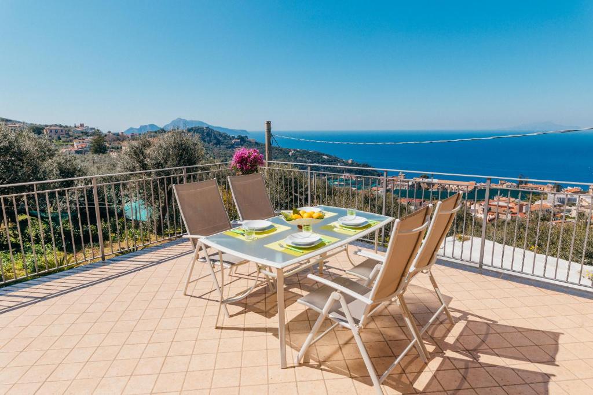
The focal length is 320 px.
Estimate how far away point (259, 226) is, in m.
2.926
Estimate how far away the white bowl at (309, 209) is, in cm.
337.3
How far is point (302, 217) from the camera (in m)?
2.928
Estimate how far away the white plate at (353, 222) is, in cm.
293.8
